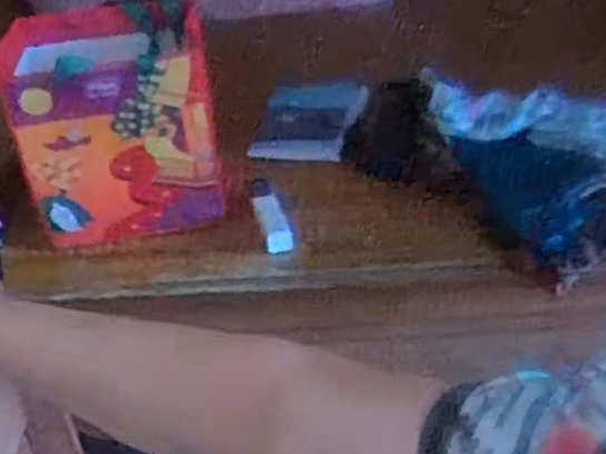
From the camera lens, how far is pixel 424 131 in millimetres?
1185

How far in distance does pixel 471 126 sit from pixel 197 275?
1.514 feet

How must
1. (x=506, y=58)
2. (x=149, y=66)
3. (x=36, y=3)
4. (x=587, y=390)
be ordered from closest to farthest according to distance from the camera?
(x=587, y=390), (x=149, y=66), (x=506, y=58), (x=36, y=3)

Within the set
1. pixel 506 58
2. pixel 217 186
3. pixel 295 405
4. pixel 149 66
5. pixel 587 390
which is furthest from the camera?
pixel 506 58

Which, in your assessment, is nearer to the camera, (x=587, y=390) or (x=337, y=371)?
(x=587, y=390)

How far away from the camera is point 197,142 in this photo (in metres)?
1.031

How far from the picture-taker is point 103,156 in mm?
1011

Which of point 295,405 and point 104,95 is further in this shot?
point 104,95

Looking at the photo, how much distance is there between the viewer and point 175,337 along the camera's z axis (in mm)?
462

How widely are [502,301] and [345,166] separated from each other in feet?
1.010

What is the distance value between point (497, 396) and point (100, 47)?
33.23 inches

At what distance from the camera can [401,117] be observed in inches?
47.14

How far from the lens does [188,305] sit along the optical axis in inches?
39.29

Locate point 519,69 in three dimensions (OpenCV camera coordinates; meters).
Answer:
(0.356, -0.260, 1.341)

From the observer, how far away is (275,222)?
1056 mm

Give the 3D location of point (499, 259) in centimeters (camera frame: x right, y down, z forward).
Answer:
(23.4, 3.9, 96.9)

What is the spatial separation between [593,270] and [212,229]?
1.587 ft

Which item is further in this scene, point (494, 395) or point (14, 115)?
point (14, 115)

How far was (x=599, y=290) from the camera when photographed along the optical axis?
100.5cm

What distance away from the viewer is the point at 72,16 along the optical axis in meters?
1.142

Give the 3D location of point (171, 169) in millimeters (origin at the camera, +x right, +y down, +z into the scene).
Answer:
(-168, -73, 1039)

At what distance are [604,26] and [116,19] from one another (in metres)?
0.826

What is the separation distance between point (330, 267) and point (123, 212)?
0.280 metres
